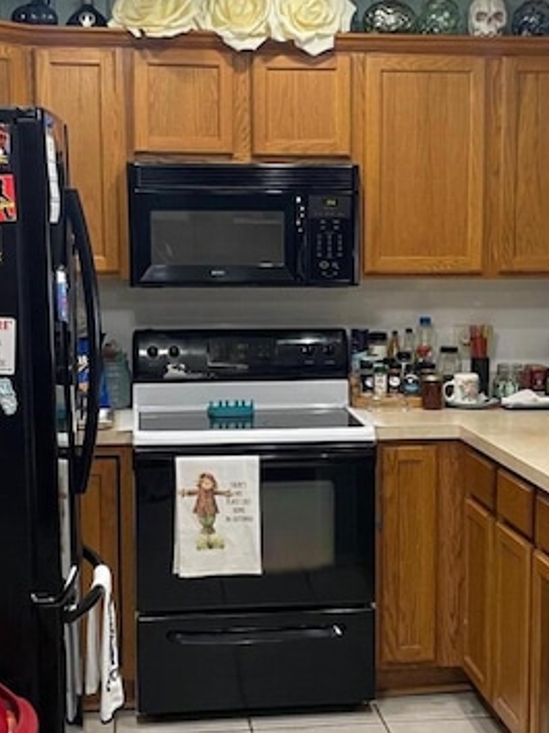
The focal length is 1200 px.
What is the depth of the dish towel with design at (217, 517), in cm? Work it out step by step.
Edge pixels: (218, 455), (218, 576)
True span ≈ 36.2 cm
Apparent span = 576 − 455 = 121 px
Distance = focal length × true span ÷ apparent span = 1200 × 36.2 ÷ 121 = 359.0 cm
